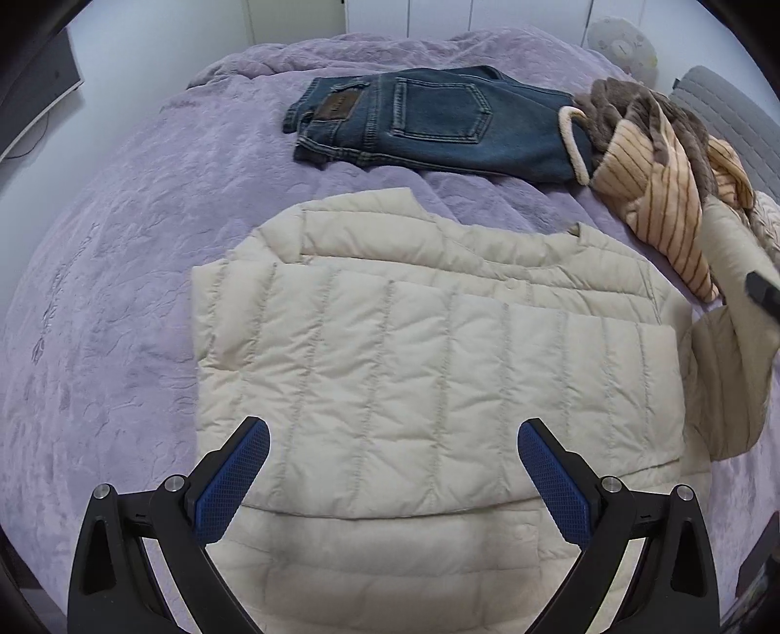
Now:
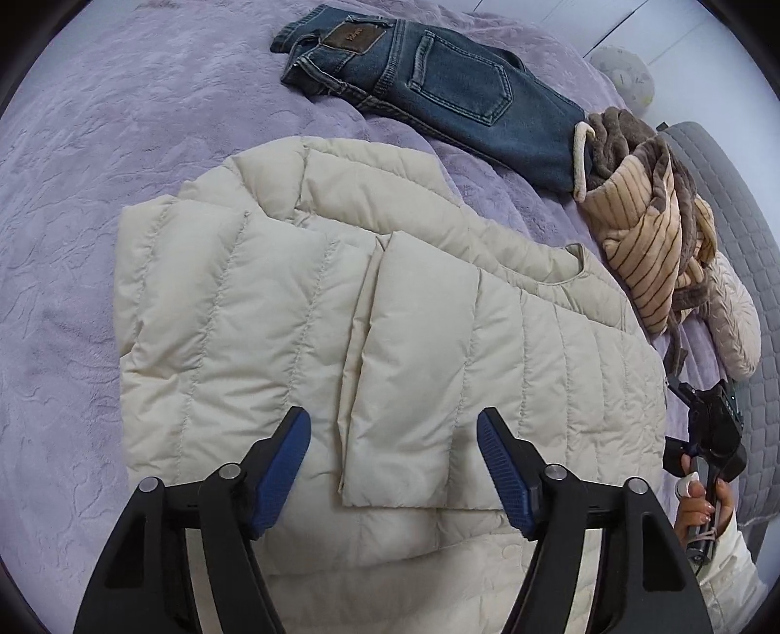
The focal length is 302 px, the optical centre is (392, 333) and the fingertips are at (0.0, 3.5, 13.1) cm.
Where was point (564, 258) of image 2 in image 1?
[561, 240]
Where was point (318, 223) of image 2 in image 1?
[318, 260]
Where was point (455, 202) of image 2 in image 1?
[431, 219]
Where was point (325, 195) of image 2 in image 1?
[320, 240]
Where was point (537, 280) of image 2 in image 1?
[530, 267]
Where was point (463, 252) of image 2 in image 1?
[439, 258]
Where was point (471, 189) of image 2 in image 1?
[463, 205]
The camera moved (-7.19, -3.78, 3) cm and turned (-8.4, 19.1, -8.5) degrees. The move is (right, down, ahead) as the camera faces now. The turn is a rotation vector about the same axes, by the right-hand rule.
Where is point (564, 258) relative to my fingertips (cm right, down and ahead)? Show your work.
Match in image 1: (561, 240)
Lens distortion: noticeable, but triangulation still works here
Corrected for the turn = (561, 240) rotated by (8.4, -19.1, 8.5) degrees = (465, 221)
Disparity in x = 465 - 564 = -99 px
Pixels from centre = 465 - 392 = 73 px
Depth = (focal length * move right - pixels from centre * move ahead) / disparity = (302 * (-7.19) - 73 * 3) / (-99) = (-2171.38 - 219) / (-99) = -2390.38 / (-99) = 24.1 cm
Right of the camera ≈ 15.9 cm
Down from the camera ≈ -6.9 cm
From the fingertips = (right, down, depth) - fingertips = (15.9, -6.9, 24.1) - (0.0, 3.5, 13.1) = (15.9, -10.4, 11.0) cm
If I closed now, would that point be between the fingertips? no
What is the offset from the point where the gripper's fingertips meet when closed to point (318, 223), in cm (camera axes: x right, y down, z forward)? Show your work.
Match in image 1: (318, 260)
Lens distortion: small
Corrected for the turn = (318, 260) rotated by (8.4, -19.1, 8.5) degrees = (208, 174)
Disparity in x = 208 - 318 = -110 px
Pixels from centre = 208 - 392 = -184 px
Depth = (focal length * move right - pixels from centre * move ahead) / disparity = (302 * (-7.19) - (-184) * 3) / (-110) = (-2171.38 - (-552)) / (-110) = -1619.38 / (-110) = 14.7 cm
Right of the camera ≈ -3.9 cm
Down from the camera ≈ -5.8 cm
From the fingertips = (right, down, depth) - fingertips = (-3.9, -5.8, 14.7) - (0.0, 3.5, 13.1) = (-3.9, -9.3, 1.6) cm
If I closed now, would that point be between the fingertips? no
